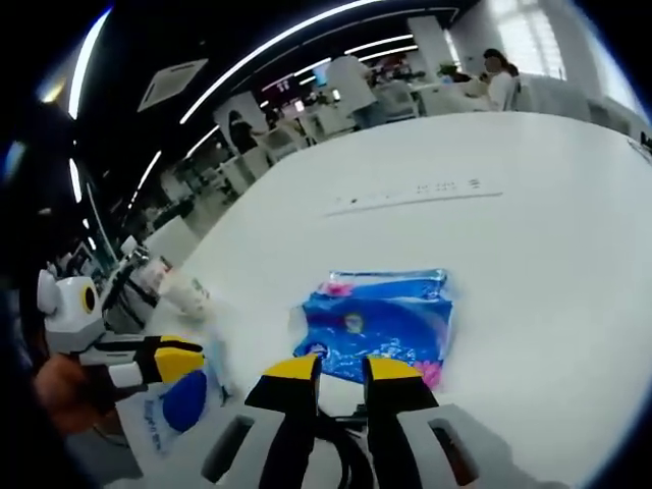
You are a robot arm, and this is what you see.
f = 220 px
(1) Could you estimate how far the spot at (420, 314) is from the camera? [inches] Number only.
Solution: 6.0
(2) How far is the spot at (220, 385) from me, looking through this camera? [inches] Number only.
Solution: 6.4
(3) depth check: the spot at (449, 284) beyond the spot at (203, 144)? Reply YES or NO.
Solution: NO
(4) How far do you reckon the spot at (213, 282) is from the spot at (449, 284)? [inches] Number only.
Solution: 15.2
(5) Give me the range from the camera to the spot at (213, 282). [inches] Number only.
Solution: 14.3
